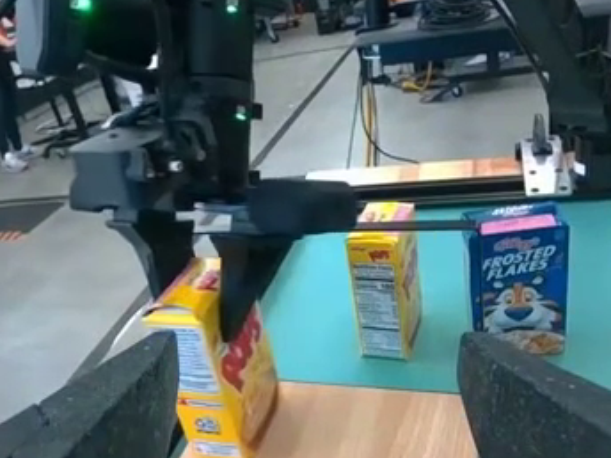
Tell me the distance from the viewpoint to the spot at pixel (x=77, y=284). 2590 mm
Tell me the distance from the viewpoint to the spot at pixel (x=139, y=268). 2612 mm
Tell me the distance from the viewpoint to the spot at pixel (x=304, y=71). 5168 mm
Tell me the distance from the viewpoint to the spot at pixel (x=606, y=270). 570 mm
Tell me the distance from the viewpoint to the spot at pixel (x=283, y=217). 292 mm
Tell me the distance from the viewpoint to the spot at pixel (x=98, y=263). 2755 mm
